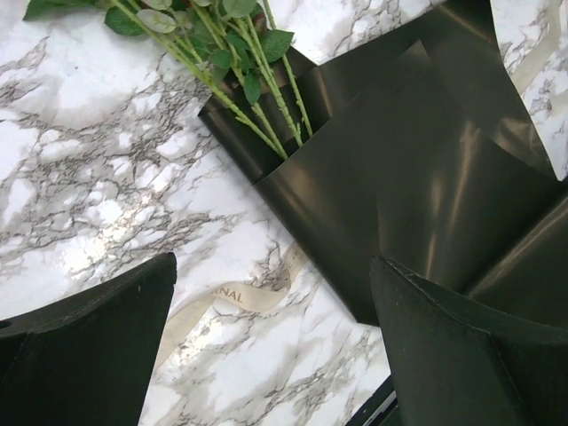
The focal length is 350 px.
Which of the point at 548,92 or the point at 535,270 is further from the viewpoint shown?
the point at 548,92

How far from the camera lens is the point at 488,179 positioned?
1.468ft

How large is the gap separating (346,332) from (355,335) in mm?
13

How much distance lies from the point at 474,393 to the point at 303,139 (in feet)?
1.075

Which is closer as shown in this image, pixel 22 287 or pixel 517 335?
pixel 517 335

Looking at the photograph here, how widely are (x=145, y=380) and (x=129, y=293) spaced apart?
0.117 ft

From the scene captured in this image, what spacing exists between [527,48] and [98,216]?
57.2 cm

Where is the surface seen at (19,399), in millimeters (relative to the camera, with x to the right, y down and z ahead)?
(-50, 34, 65)

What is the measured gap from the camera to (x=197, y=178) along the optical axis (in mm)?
347

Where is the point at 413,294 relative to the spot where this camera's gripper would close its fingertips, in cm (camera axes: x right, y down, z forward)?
(4.3, 0.4, -4.9)

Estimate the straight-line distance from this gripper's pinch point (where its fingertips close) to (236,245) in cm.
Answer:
21.8

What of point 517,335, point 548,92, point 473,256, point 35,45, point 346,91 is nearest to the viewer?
point 517,335

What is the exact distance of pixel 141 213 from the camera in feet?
1.093

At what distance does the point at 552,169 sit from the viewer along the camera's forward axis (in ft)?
1.564

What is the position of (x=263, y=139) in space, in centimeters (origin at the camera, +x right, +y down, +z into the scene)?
(-2.3, -7.8, 34.9)

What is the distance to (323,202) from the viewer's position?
0.377m

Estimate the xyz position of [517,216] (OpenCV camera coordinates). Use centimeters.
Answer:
(30.2, -0.2, 44.9)

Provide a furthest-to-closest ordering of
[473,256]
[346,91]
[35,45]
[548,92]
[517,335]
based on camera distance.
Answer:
[548,92] > [473,256] > [346,91] > [35,45] > [517,335]

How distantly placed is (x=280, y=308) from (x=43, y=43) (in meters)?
0.336

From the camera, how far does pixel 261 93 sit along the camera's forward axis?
34.7 centimetres

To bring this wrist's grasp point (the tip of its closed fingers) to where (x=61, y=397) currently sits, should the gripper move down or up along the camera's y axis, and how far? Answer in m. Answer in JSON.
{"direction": "down", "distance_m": 0.021}

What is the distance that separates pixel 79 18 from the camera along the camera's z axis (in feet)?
1.011

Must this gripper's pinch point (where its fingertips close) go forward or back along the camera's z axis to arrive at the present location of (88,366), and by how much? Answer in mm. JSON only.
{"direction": "back", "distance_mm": 64}

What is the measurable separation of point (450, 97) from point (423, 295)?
0.410 meters

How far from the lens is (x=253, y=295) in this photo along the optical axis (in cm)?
35.4

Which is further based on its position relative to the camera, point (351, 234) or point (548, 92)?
point (548, 92)

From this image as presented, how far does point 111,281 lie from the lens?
0.363ft
